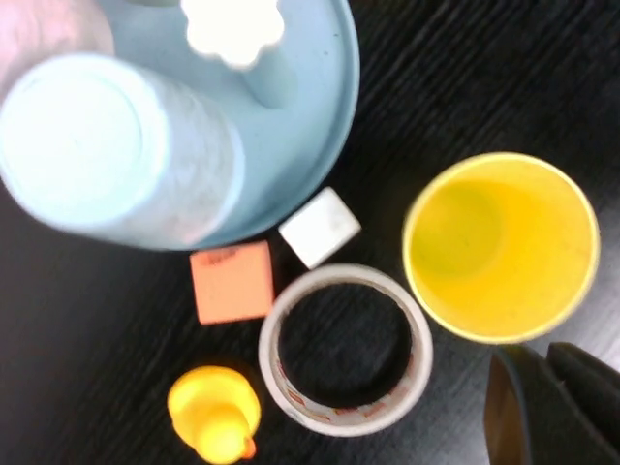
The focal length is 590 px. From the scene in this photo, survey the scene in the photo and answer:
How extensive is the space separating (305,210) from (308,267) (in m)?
0.040

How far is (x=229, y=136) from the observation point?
0.817ft

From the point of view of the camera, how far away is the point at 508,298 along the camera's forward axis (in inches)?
11.34

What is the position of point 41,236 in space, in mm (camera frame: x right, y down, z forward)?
(-152, -1, 334)

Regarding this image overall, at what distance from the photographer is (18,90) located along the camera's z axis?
7.55 inches

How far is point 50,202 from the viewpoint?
191 mm

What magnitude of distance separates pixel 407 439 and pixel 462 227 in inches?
4.81

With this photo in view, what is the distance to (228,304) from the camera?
0.298m

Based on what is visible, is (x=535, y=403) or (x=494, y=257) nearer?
(x=535, y=403)

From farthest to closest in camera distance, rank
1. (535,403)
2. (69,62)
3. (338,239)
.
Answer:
1. (338,239)
2. (69,62)
3. (535,403)

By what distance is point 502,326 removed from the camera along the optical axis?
26.6cm

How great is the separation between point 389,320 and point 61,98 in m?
0.207

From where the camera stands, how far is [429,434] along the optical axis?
1.083 feet

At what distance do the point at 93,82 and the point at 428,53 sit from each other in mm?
197

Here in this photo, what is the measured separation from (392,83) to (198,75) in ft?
0.353

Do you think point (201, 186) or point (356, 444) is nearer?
point (201, 186)

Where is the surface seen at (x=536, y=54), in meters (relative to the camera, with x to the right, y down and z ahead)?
(0.122, -0.100, 0.324)

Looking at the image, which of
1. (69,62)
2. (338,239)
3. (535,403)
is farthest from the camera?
(338,239)

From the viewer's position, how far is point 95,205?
192mm

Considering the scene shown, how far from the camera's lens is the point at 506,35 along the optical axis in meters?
0.324

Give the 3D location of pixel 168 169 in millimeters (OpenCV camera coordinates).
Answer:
(-48, -23, 196)

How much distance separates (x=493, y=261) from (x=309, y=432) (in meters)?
0.139

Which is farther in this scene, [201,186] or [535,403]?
[201,186]
